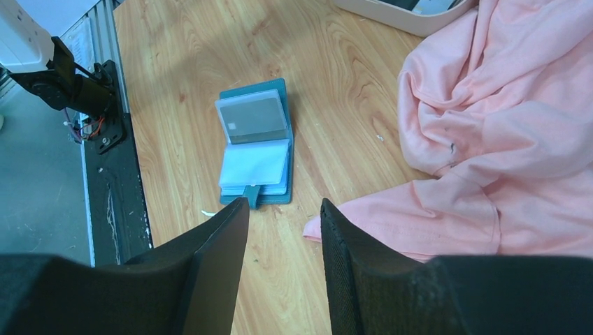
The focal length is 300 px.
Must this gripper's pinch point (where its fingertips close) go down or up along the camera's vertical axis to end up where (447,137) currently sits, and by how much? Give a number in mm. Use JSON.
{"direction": "up", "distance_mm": 45}

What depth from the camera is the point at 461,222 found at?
0.270 meters

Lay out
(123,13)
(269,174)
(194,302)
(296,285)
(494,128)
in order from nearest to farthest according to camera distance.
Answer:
(194,302) → (494,128) → (296,285) → (269,174) → (123,13)

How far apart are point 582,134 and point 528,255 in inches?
4.07

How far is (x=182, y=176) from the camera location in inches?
17.69

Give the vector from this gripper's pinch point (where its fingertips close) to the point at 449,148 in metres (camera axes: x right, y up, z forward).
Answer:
(0.145, 0.035, 0.117)

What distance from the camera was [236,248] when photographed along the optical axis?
11.8cm

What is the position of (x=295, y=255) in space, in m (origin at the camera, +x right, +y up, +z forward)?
(0.002, -0.103, 0.345)

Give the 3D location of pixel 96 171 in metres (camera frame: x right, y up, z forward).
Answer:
(-0.352, -0.010, 0.534)

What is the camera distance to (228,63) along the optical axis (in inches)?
18.47

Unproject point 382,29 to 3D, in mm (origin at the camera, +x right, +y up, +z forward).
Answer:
(110, 170, 372)

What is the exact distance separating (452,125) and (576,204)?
0.357 feet

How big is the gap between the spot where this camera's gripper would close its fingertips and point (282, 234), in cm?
21.8

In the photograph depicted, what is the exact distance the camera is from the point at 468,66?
0.980ft

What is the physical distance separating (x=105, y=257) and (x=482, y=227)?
0.515m

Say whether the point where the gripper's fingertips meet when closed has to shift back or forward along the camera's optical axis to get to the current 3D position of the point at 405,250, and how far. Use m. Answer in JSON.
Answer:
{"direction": "forward", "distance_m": 0.135}

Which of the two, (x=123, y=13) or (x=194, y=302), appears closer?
(x=194, y=302)

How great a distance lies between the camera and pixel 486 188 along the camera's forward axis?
26.1 centimetres

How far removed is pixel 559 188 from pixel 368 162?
0.163 meters

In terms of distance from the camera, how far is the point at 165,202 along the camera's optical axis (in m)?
0.451

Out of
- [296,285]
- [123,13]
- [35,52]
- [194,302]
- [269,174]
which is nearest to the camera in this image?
[194,302]

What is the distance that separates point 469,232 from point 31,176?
0.798 metres

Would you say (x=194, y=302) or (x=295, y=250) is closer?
(x=194, y=302)

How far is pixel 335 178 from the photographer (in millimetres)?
348

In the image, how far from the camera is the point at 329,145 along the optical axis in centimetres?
36.2

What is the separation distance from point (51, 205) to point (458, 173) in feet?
2.242

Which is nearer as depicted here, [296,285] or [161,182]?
[296,285]
